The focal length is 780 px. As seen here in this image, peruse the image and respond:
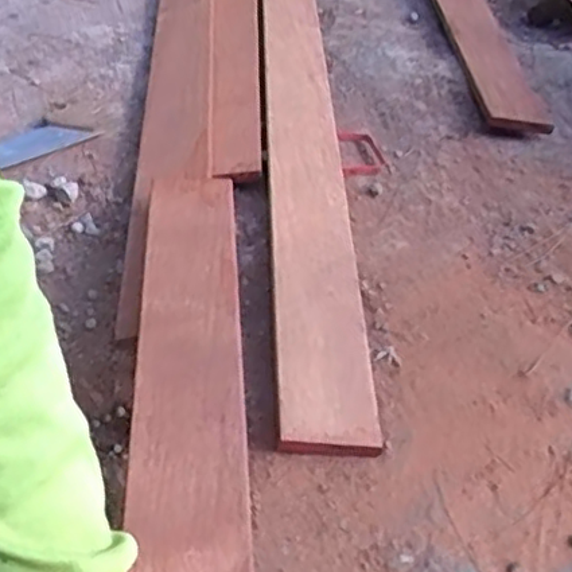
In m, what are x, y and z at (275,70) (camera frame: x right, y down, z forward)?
(-0.011, -0.224, 0.798)

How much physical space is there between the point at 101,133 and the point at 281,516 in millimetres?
412

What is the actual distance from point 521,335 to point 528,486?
0.12 m

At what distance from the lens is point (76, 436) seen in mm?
299

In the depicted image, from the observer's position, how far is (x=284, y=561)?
17.63 inches

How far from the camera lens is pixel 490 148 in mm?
776

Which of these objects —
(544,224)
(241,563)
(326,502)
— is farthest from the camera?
(544,224)

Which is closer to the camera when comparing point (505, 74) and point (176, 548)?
point (176, 548)

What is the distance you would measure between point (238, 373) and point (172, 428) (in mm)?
57

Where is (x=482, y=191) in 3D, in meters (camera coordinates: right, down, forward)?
(0.180, -0.087, 0.727)

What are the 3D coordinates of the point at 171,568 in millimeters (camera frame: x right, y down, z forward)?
(-55, 135, 382)

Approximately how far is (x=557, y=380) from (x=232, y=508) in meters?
0.27

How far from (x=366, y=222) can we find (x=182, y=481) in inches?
12.39

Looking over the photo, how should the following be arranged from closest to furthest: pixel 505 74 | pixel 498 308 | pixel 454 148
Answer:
pixel 498 308 → pixel 454 148 → pixel 505 74

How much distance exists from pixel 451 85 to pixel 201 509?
590mm

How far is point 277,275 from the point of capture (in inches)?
23.27

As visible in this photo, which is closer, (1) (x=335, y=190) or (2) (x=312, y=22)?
(1) (x=335, y=190)

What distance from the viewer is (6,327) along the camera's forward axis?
0.898 feet

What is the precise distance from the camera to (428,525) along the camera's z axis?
1.545 ft

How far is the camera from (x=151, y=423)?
17.36 inches

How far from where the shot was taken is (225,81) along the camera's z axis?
77.8 cm

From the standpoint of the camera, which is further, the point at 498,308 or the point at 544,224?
the point at 544,224

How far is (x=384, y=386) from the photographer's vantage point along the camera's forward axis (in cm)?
53.6
